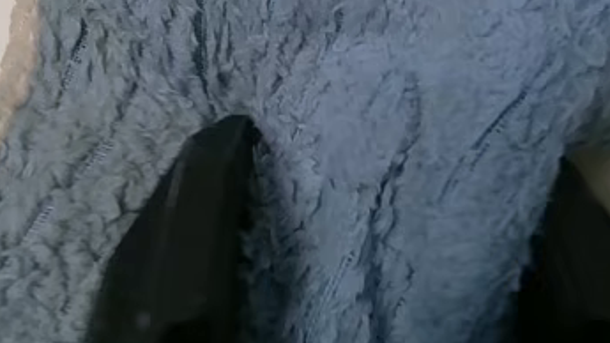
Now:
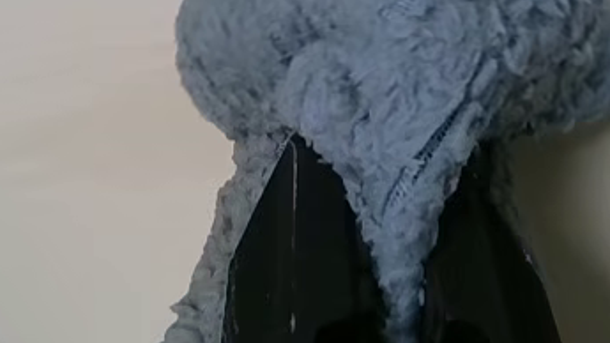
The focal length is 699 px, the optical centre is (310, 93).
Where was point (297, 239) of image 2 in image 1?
on the gripper
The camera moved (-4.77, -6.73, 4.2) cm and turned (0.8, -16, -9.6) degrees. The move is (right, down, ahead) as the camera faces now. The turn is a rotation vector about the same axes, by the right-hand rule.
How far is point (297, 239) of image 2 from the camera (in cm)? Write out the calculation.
Match in image 1: it moves with the camera, so can't triangulate
Estimated depth ~ 8.3 cm
